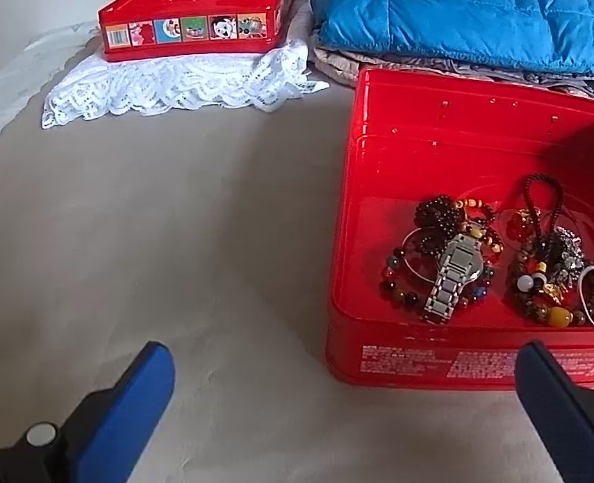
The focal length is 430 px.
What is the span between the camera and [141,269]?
279 mm

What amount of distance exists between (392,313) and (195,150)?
22.5 centimetres

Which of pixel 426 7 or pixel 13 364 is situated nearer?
pixel 13 364

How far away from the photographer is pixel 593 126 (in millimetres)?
304

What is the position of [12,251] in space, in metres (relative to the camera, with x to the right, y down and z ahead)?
(-0.237, 0.010, 0.297)

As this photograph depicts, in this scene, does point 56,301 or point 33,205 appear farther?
point 33,205

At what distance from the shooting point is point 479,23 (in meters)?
0.357

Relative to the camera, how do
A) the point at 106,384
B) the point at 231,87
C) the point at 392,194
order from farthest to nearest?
the point at 231,87
the point at 392,194
the point at 106,384

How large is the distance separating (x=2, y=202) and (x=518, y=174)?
1.562 feet

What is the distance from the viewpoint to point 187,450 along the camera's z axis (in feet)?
0.649

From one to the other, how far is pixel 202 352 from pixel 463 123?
10.89 inches

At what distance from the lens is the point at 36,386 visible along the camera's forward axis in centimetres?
22.2

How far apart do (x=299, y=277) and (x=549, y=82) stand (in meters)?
0.345

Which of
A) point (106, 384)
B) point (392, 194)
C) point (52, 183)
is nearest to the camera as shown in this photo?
point (106, 384)

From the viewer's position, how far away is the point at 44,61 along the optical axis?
582mm

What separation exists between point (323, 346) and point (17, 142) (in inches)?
16.57

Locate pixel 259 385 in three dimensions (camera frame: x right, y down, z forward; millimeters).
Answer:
(-21, 78, 222)

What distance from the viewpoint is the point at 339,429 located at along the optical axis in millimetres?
202

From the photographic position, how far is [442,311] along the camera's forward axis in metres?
0.232

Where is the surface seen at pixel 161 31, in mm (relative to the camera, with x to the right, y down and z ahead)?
(-165, -244, 443)

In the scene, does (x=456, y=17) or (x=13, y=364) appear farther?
(x=456, y=17)

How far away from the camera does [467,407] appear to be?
7.97 inches

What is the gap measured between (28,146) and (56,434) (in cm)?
44.0
